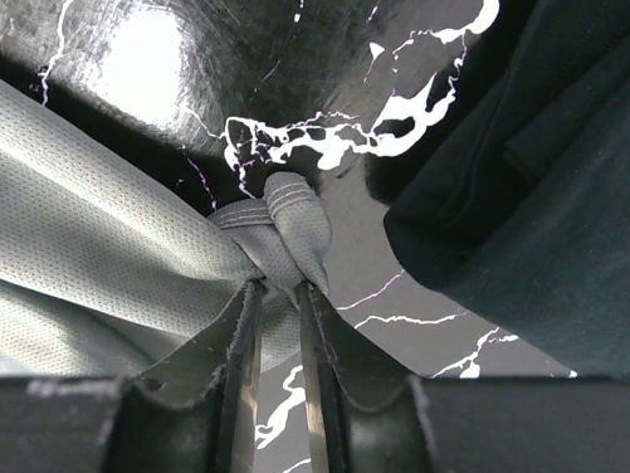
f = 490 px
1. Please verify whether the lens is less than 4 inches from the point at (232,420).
yes
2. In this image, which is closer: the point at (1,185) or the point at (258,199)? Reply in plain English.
Looks like the point at (1,185).
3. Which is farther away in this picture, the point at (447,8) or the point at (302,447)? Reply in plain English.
The more distant is the point at (302,447).
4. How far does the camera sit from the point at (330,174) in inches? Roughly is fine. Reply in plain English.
The depth is 6 inches.
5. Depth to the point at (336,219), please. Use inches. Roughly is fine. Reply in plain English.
Roughly 6 inches.
